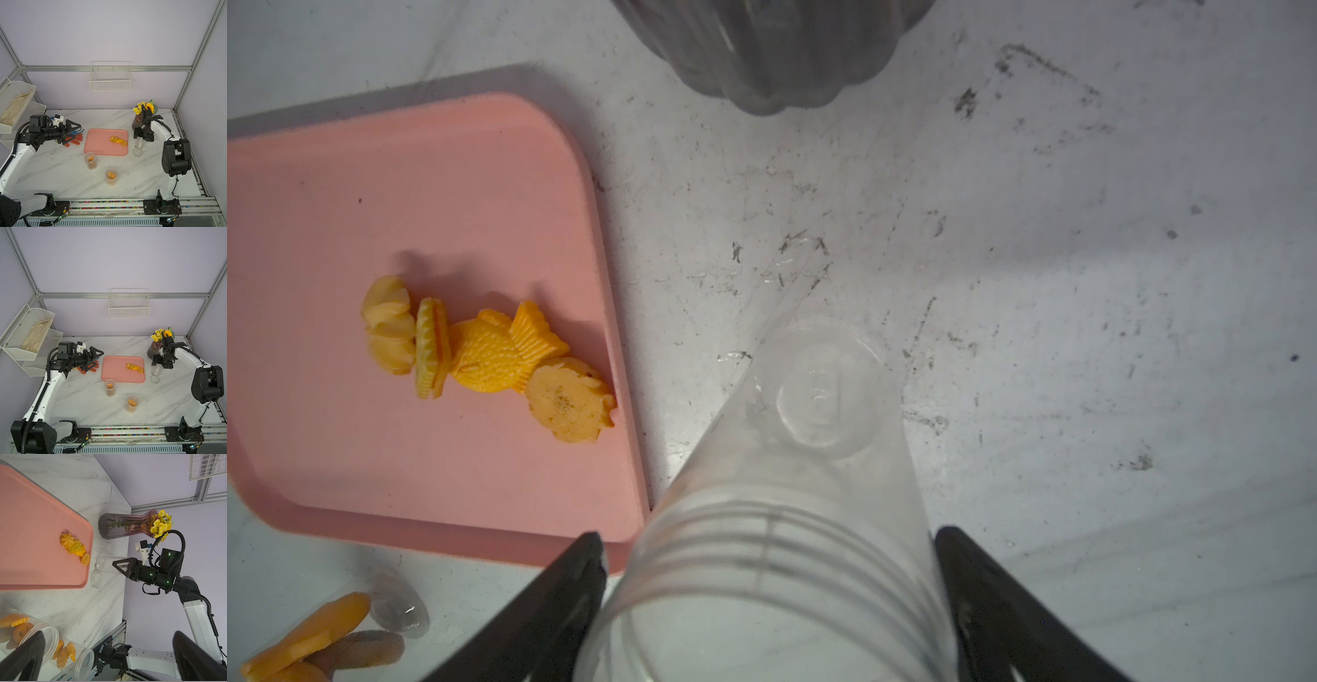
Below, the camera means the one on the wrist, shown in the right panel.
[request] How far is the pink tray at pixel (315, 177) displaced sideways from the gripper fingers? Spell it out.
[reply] Left: twenty-three centimetres.
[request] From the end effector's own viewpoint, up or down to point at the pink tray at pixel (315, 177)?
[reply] Up.
